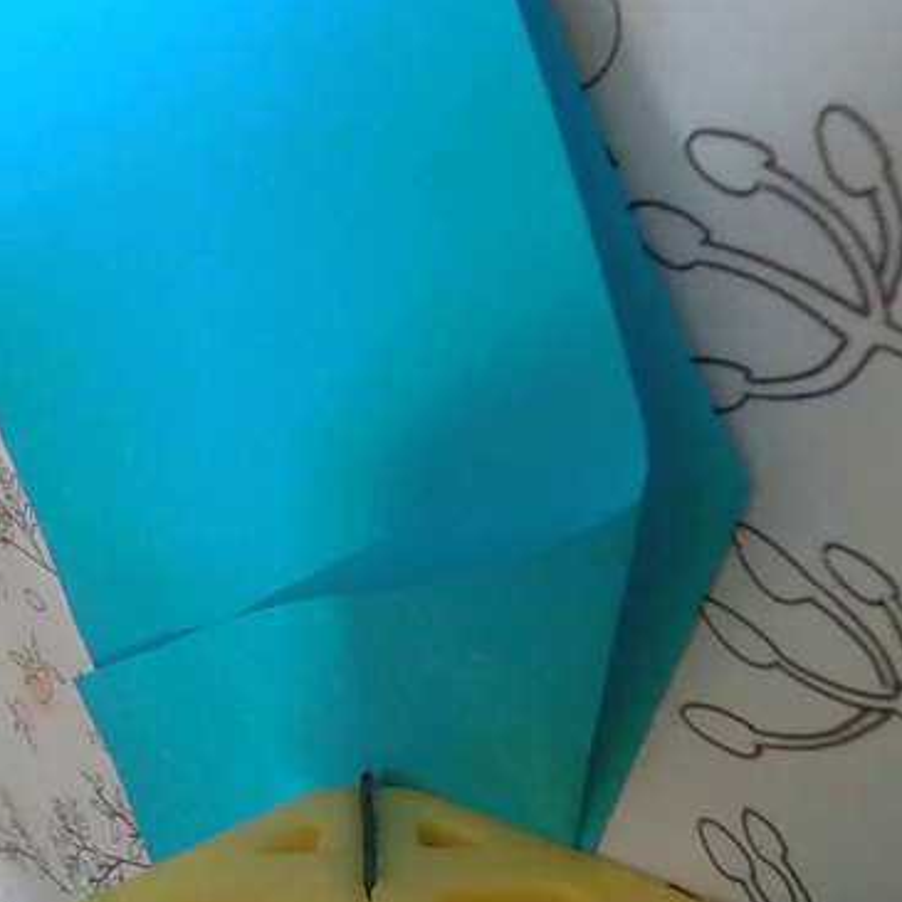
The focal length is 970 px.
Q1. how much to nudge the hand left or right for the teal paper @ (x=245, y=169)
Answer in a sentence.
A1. The sideways correction needed to align the end effector with the teal paper @ (x=245, y=169) is 10 mm left.

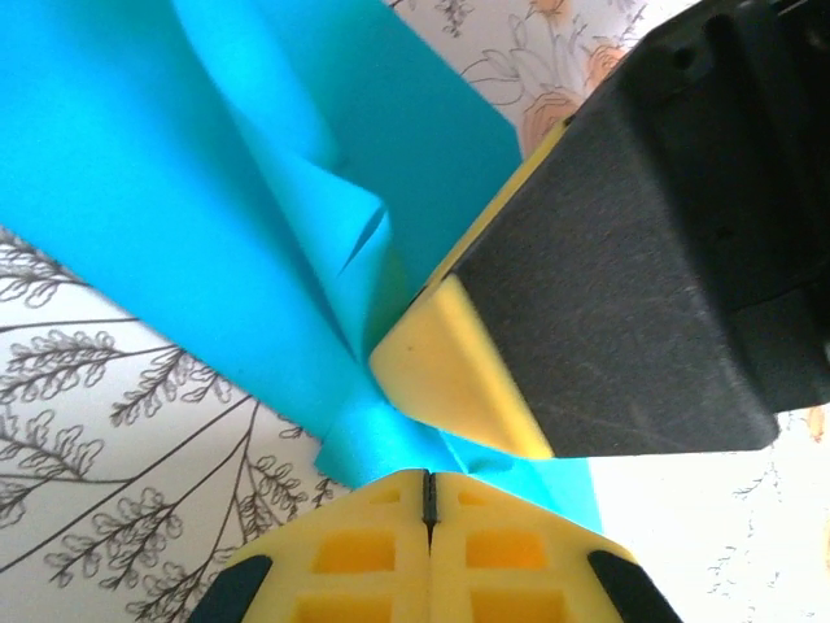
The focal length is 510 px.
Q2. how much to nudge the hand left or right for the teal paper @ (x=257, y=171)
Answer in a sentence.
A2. The sideways correction needed to align the end effector with the teal paper @ (x=257, y=171) is 35 mm left.

